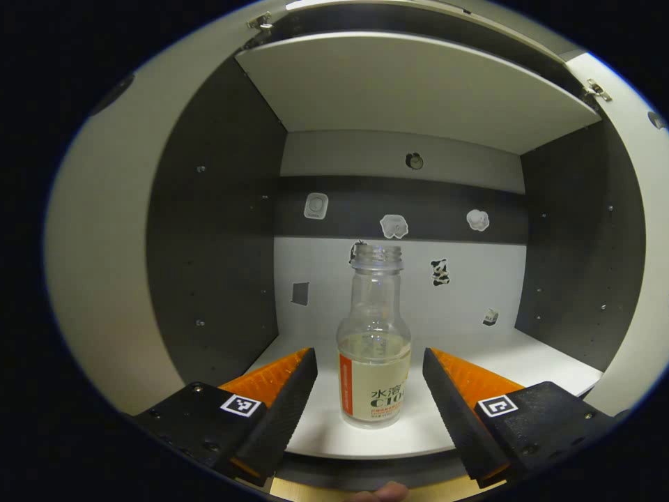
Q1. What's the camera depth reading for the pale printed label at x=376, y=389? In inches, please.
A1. 5.5

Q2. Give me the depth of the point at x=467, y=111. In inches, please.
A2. 9.2

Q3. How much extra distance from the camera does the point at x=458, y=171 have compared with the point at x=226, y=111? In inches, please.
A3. 6.5

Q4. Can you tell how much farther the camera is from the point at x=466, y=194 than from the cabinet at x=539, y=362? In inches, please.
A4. 6.0

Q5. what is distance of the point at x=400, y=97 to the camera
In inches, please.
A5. 9.3

